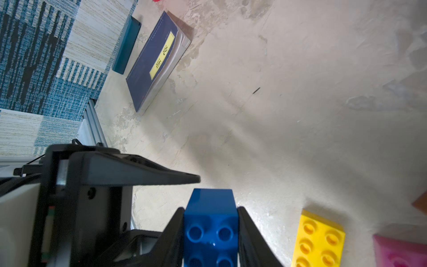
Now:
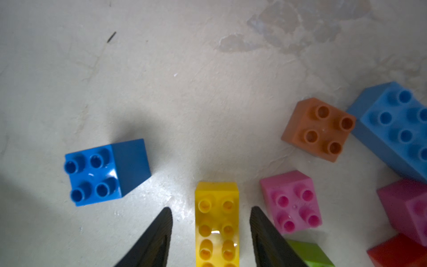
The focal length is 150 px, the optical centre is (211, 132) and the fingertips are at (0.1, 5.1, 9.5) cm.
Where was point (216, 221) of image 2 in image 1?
[318, 247]
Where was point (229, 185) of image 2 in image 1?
[335, 225]
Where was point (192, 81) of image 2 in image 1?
[312, 128]
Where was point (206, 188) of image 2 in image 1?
[310, 216]
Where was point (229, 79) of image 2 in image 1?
[352, 132]
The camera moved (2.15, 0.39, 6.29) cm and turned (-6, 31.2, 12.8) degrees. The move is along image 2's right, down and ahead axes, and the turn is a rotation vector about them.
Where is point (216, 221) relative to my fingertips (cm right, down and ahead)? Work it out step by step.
In image 1: (318, 247)
Lens distortion: small, but non-square pixels can throw off triangulation
Depth by eye: about 10.7 cm
Right of the camera: about 0.4 cm
Down from the camera: about 5.9 cm
Offset = (right, down, depth) - fingertips = (0.4, 5.9, 10.7) - (0.1, 5.1, 9.5) = (0.3, 0.8, 1.2) cm
Would closing now pinch that exact spot? maybe
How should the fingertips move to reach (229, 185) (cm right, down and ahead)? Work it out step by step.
In image 1: (335, 225)
Lens distortion: small, but non-square pixels can throw off triangulation
Depth by eye: about 11.9 cm
Right of the camera: about 1.5 cm
Down from the camera: about 3.9 cm
Offset = (right, down, depth) - fingertips = (1.5, 3.9, 11.9) - (0.1, 5.1, 9.5) = (1.4, -1.2, 2.4) cm
Would closing now pinch that exact spot? no
